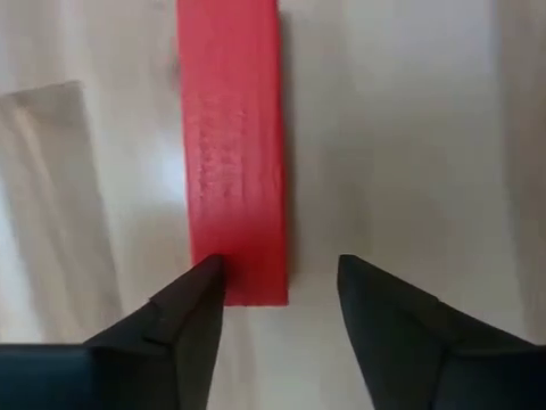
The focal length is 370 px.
Now determine: pixel (423, 293) or pixel (377, 153), which is farther from the camera?
pixel (377, 153)
I need to know: is pixel (212, 116) nearer the camera than pixel (398, 189) is? True or false?
true
depth from camera for pixel (449, 68)
Give it in inches. A rough figure will do. Leave out the unit.
5
how far away is pixel (344, 339) from the camera in this shot
Give it in inches. A rough figure will do. Leave out the unit.
5
How far is pixel (147, 71) from me, looking through this camera, in inches? A rough figure will do. Leave out the unit.
5
